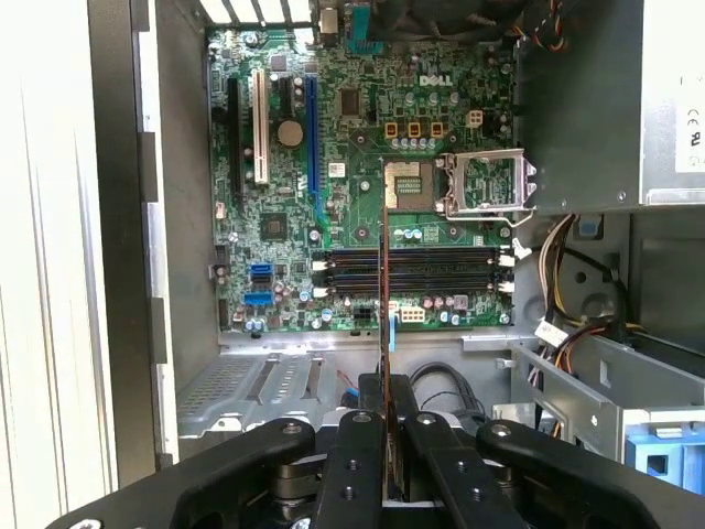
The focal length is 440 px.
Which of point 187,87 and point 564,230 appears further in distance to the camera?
point 564,230

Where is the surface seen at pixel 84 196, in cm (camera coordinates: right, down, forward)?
(-22.2, -6.0, 35.6)

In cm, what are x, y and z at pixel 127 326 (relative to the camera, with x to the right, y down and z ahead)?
(-10.5, 2.6, 20.1)

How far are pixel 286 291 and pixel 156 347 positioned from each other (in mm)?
154

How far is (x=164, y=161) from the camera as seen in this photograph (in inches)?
10.53

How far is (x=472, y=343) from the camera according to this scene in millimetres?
371

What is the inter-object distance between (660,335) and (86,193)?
0.472 m

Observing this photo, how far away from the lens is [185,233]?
0.299m

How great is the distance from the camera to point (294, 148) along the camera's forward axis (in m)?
0.349

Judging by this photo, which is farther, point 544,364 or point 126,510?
point 544,364

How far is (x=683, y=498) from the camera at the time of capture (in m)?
0.079

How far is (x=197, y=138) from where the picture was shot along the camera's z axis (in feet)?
1.079

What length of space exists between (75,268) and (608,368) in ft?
1.389

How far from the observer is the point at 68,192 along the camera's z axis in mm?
355

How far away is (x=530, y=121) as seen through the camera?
343 mm

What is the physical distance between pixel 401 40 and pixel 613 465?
0.287 meters

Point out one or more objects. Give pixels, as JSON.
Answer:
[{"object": "ram", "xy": [383, 254]}]

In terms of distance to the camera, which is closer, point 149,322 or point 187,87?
point 149,322
